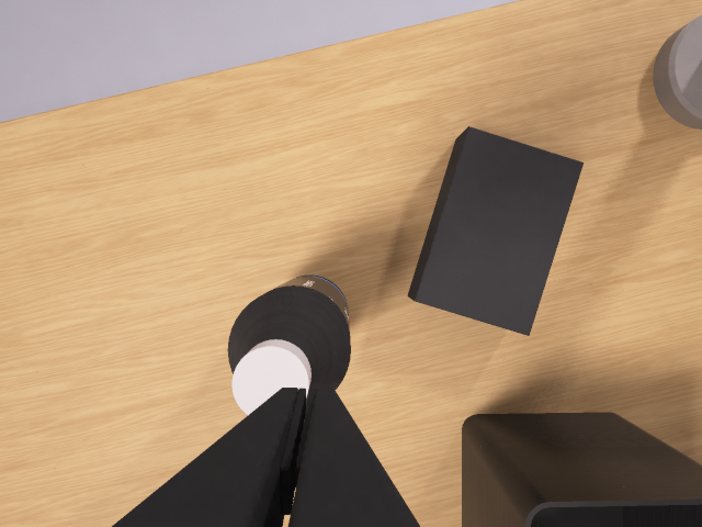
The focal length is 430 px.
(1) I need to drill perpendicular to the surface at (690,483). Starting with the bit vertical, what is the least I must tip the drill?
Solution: 90°.
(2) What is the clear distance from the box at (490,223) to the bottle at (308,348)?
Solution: 5cm.
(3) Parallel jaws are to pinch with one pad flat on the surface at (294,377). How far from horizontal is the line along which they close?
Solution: 90°.
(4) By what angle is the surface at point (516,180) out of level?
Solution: 0°.
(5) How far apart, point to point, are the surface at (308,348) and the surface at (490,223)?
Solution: 19cm.
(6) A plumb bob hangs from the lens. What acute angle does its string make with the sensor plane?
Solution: 88°.
